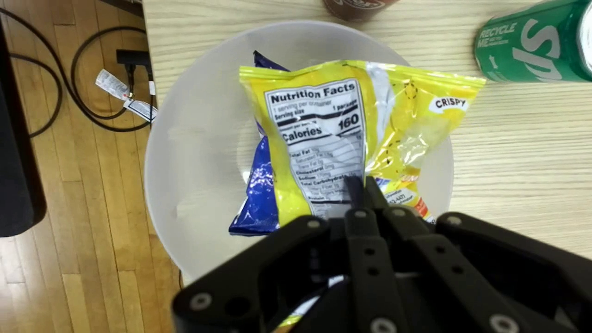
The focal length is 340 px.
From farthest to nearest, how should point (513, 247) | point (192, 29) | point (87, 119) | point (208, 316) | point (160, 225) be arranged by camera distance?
1. point (87, 119)
2. point (192, 29)
3. point (160, 225)
4. point (513, 247)
5. point (208, 316)

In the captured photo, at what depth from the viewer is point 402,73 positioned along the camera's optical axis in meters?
0.16

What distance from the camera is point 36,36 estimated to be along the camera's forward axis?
37.51 inches

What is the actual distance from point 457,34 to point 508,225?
0.19m

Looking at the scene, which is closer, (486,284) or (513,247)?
(486,284)

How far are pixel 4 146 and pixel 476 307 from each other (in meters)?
0.28

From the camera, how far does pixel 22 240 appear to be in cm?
111.8

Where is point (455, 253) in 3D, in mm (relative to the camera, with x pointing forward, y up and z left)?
(96, -25, -44)

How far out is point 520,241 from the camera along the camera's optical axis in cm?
10.8

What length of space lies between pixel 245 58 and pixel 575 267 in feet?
0.61

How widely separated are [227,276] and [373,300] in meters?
0.04

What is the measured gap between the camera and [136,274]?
3.908 feet

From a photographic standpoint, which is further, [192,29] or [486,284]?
[192,29]

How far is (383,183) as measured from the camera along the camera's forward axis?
16.7 cm

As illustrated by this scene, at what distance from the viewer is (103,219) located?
1126 millimetres

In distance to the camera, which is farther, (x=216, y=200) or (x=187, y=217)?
(x=216, y=200)

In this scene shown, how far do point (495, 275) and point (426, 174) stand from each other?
0.16 m

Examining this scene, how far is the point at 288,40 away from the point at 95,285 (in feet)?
4.27

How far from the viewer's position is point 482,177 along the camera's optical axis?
32.0 cm

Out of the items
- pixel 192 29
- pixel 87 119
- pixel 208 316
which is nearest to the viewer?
pixel 208 316

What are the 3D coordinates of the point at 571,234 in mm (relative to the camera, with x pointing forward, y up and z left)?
(343, -69, -276)

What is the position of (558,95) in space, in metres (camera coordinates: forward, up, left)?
(0.306, 0.064, -0.234)

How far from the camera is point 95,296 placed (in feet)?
3.93
